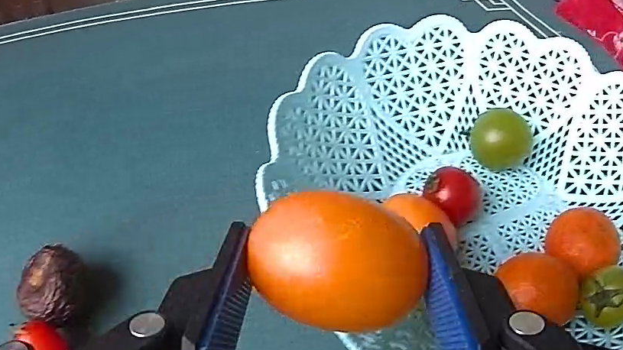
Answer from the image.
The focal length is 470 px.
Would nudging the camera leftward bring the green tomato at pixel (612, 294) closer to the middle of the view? No
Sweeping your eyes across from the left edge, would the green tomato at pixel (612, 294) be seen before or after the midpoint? After
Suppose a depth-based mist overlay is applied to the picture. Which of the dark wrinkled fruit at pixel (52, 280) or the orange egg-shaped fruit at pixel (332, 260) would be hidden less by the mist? The orange egg-shaped fruit
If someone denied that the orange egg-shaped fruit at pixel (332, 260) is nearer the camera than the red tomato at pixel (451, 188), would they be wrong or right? Wrong
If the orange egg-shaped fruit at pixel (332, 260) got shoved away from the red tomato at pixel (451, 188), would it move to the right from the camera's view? No
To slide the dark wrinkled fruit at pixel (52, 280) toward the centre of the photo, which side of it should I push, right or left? Left
